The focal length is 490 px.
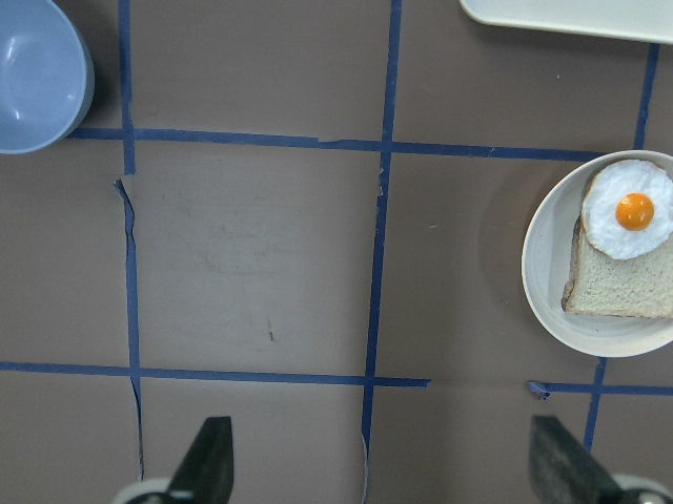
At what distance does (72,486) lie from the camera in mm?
530

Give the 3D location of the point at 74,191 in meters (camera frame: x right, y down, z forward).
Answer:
(-0.257, -0.057, 0.467)

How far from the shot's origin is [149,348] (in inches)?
19.68

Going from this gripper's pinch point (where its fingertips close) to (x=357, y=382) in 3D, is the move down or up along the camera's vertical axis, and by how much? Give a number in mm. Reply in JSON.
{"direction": "down", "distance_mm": 80}

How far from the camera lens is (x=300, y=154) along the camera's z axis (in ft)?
1.522

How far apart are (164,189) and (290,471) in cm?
32.8

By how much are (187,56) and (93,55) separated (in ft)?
0.284

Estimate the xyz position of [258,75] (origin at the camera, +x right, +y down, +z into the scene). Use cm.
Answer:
(-7.7, -16.3, 44.9)

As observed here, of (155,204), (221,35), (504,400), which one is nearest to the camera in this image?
(221,35)

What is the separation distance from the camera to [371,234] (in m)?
0.480

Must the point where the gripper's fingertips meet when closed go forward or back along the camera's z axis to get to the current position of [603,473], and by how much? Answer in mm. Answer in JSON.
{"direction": "back", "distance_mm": 48}

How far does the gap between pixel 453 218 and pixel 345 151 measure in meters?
0.125

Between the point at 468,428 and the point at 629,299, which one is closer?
the point at 629,299

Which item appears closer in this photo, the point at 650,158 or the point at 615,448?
the point at 650,158

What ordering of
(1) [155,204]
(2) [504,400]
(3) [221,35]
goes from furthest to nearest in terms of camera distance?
(2) [504,400]
(1) [155,204]
(3) [221,35]

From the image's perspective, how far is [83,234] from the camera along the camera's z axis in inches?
18.72

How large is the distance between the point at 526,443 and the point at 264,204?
0.380m

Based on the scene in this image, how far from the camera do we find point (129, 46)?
1.452 feet

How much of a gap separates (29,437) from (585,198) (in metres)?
0.617

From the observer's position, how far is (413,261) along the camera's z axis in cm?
48.6

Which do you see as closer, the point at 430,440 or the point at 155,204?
the point at 155,204

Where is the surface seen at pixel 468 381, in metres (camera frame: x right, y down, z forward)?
(0.134, 0.138, 0.513)

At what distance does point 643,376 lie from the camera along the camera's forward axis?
51.5 cm

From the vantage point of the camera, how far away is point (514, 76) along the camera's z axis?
45.2 cm

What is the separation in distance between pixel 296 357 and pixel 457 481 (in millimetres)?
229

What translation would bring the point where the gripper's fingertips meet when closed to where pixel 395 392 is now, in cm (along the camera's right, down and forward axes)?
(4.6, 9.1, 35.3)

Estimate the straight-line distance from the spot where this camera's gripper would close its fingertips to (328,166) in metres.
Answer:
0.337
